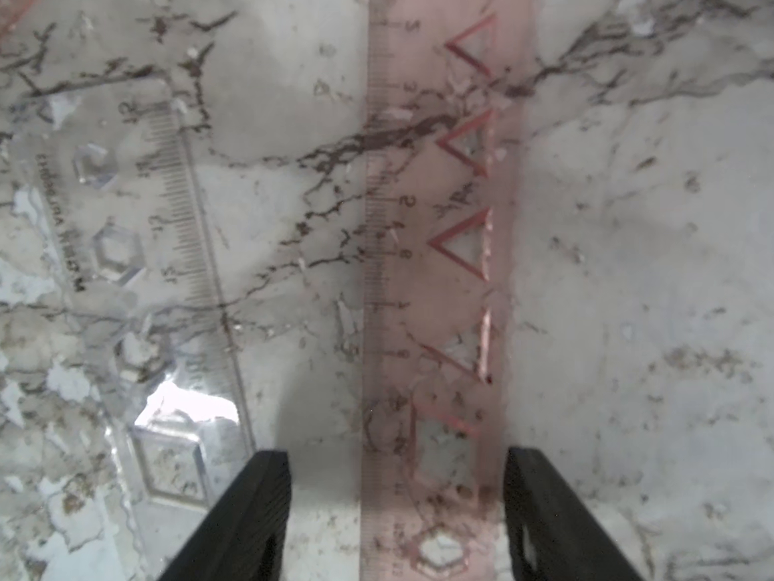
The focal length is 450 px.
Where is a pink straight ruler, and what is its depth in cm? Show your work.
Location: (442, 175)
Edges: (366, 240), (511, 244)
Span in pixels = sqrt((511 - 366)^2 + (244 - 240)^2) = 145 px
True span ≈ 2.9 cm
Depth = focal length * true span / span in pixels = 450 * 2.9 / 145 = 9.0 cm
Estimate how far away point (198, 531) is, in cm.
6.9
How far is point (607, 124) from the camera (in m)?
0.086
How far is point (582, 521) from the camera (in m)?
0.072
